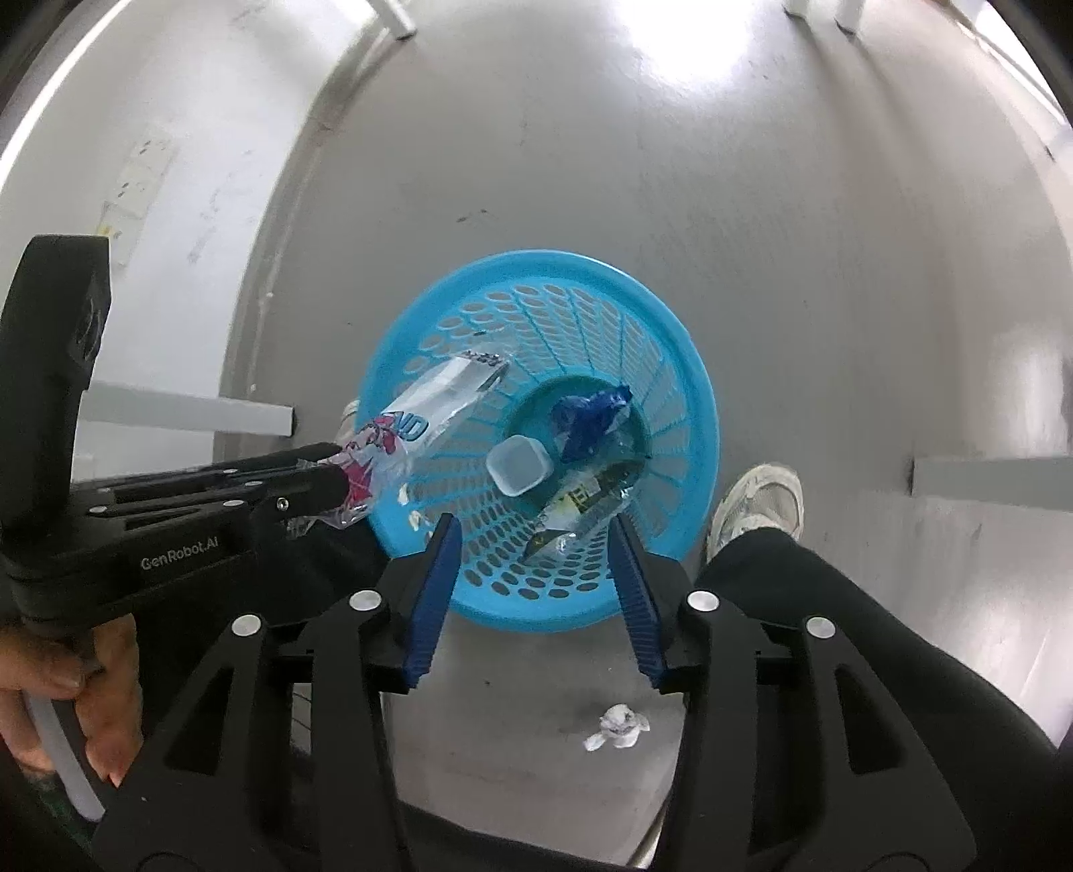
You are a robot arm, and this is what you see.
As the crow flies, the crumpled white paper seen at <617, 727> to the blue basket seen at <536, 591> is 32 centimeters.
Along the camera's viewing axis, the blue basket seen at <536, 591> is 30 centimeters out.
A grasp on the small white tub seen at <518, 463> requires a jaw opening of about 7 centimeters.
